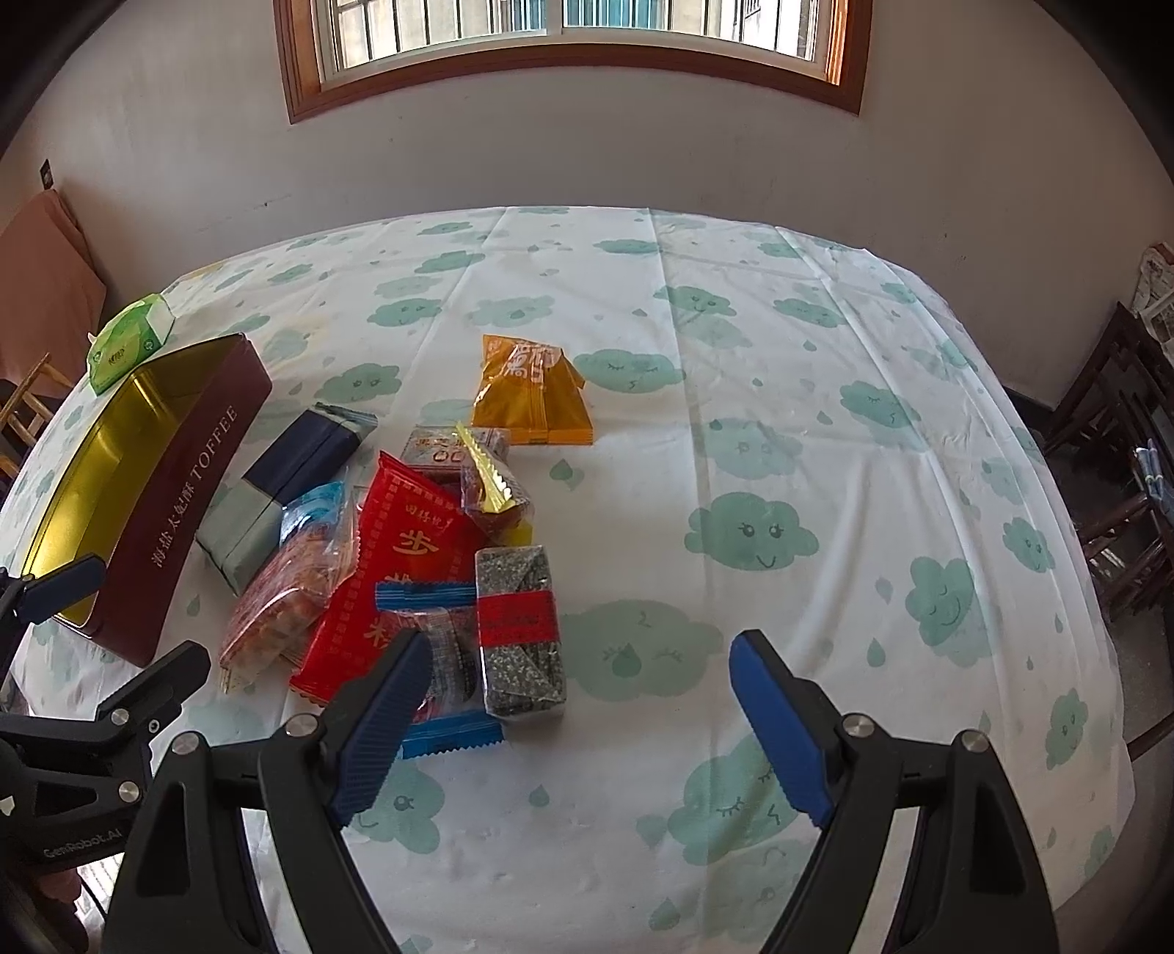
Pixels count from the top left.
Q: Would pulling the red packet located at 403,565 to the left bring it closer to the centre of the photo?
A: no
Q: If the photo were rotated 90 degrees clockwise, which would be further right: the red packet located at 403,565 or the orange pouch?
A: the orange pouch
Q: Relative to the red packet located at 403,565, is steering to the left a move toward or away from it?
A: toward
